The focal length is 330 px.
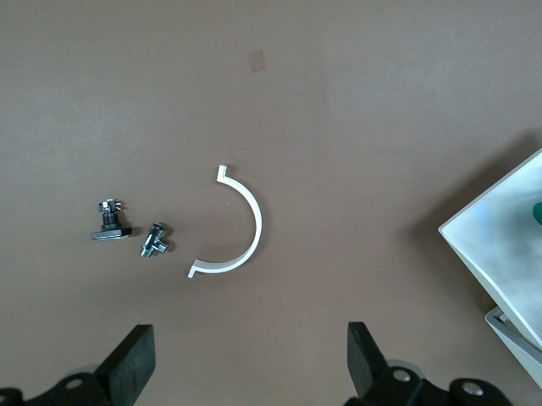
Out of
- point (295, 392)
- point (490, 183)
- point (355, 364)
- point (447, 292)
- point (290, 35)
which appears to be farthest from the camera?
point (295, 392)

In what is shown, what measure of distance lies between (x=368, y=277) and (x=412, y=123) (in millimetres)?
257

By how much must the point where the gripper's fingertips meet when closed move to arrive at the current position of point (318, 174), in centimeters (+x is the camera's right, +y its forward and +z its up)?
(8.2, 35.9, 11.3)

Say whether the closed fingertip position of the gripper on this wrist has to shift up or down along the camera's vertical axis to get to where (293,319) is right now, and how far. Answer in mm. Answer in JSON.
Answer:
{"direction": "down", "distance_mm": 135}

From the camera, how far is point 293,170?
523mm

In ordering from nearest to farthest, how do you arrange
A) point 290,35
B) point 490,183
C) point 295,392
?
1. point 290,35
2. point 490,183
3. point 295,392

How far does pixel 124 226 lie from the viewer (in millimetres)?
548

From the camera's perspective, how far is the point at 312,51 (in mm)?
489

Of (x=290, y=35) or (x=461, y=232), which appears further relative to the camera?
(x=461, y=232)

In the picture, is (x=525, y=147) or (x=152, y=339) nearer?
(x=152, y=339)

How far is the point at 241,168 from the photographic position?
52.5 cm

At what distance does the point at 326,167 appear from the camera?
521 millimetres

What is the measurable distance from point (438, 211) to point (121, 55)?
55.5cm

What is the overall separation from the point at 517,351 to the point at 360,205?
333 mm

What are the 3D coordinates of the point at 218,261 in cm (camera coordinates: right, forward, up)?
(-9.3, 55.6, -9.3)

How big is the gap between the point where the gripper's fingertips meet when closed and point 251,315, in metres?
0.43

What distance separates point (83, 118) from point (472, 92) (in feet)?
1.99

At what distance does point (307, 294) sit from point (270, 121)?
0.30 metres

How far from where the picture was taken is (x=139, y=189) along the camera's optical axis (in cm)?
53.6

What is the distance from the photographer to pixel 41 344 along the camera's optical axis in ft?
1.96

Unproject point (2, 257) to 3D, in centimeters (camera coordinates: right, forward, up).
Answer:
(-47.2, 56.6, -8.9)

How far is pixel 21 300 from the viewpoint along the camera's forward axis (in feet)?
1.91

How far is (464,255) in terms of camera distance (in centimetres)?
45.0

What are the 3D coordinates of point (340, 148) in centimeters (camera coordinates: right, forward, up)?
(10.5, 51.5, 9.1)

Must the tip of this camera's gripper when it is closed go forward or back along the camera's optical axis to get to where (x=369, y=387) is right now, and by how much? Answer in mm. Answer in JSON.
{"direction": "back", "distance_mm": 54}

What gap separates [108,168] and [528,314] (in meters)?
0.73

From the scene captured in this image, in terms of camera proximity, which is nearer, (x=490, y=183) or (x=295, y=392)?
(x=490, y=183)
